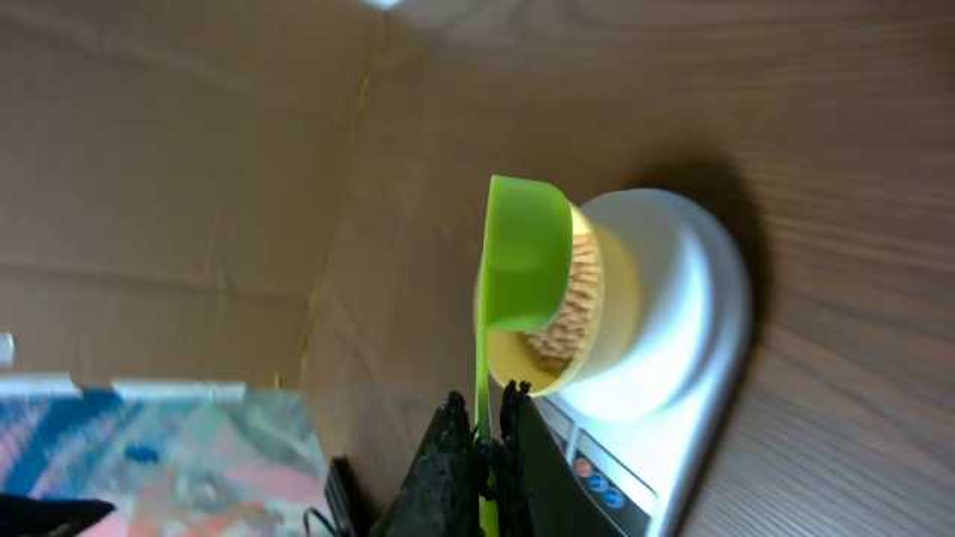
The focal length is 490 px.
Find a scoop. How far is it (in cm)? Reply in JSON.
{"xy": [528, 224], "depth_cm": 12.5}
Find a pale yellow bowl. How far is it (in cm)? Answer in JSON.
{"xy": [615, 315], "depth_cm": 25.3}
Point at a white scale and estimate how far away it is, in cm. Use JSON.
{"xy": [631, 418], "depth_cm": 28.0}
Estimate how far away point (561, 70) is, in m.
0.43
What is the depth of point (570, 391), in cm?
31.3
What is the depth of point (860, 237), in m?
0.22
